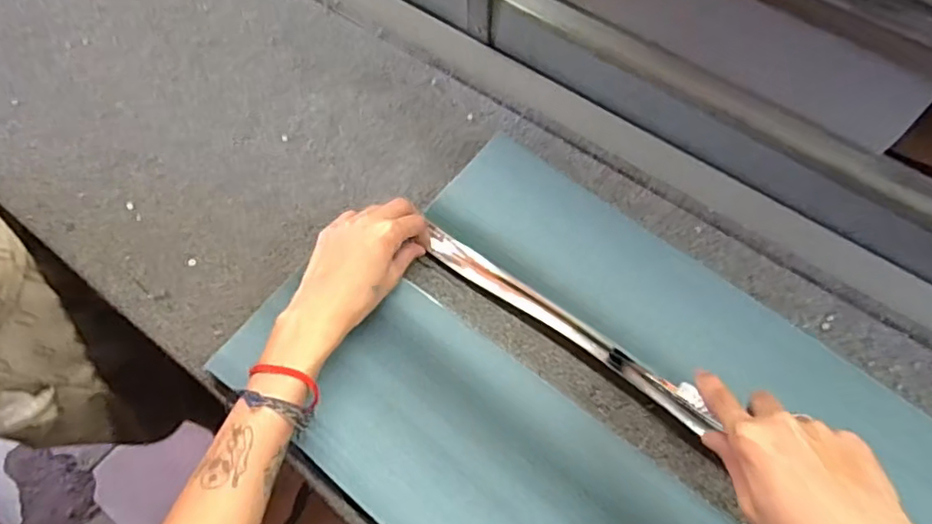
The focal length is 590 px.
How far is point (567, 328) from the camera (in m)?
0.457
